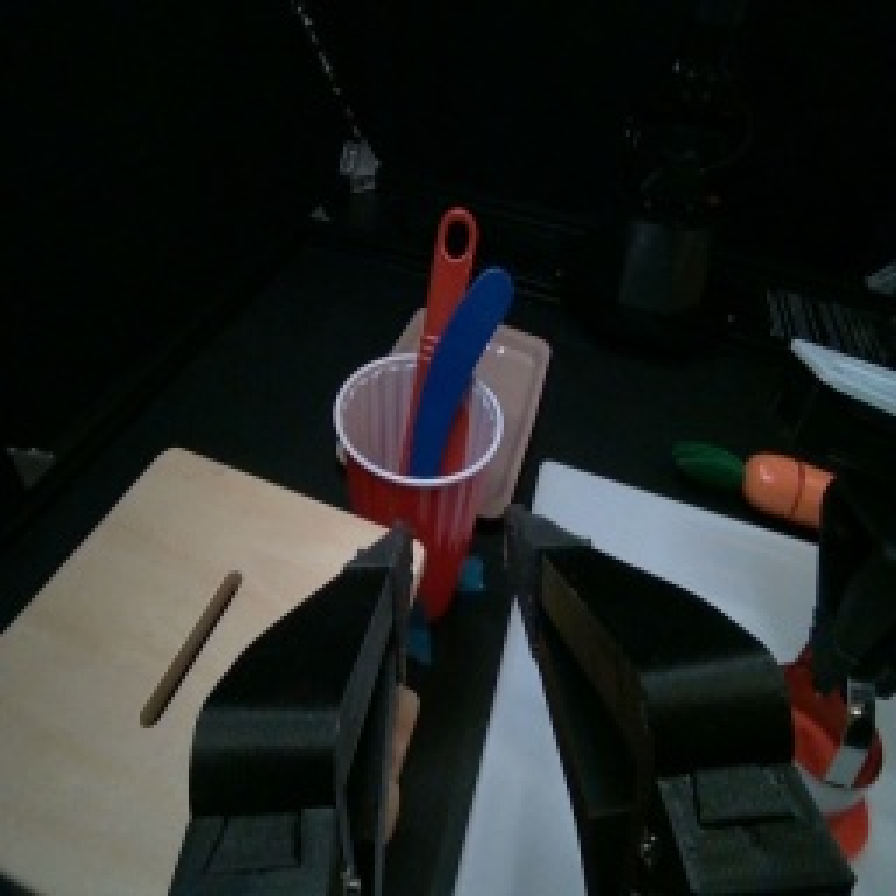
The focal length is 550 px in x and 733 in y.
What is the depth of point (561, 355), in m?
0.57
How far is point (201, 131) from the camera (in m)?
0.51
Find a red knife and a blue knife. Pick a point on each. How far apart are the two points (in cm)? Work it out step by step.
Red knife: at (449, 264), depth ≈ 34.1 cm
Blue knife: at (449, 369), depth ≈ 33.7 cm
Difference across the image ≈ 5.0 cm
Depth difference = 34.1 − 33.7 = 0.4 cm
Distance = √(difference across the image² + depth difference²) = √(5.0² + 0.4²) = 5.0 cm
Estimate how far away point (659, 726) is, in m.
0.07
